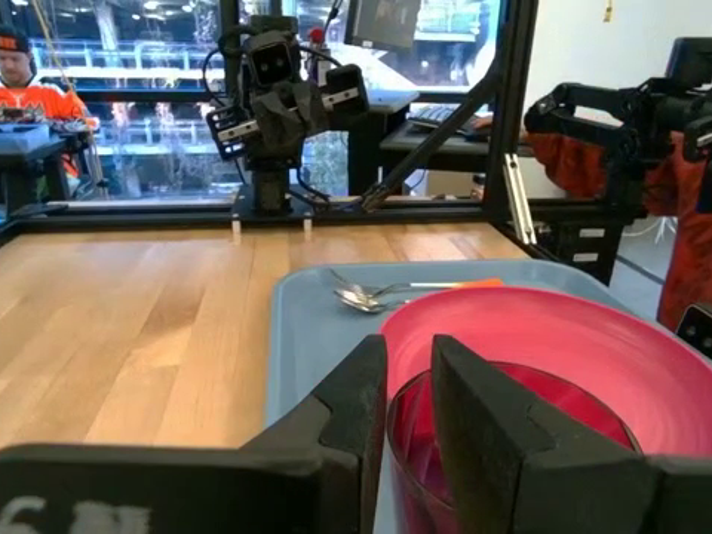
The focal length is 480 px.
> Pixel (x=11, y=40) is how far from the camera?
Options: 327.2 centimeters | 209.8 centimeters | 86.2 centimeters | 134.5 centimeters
209.8 centimeters
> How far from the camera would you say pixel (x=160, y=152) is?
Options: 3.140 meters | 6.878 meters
3.140 meters
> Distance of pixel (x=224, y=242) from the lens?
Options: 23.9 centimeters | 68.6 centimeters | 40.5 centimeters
68.6 centimeters
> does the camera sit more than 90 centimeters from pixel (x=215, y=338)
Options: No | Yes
No
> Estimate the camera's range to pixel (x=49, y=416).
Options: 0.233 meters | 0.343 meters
0.343 meters
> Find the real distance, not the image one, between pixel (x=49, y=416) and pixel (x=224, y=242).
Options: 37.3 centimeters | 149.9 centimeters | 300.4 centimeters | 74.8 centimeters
37.3 centimeters
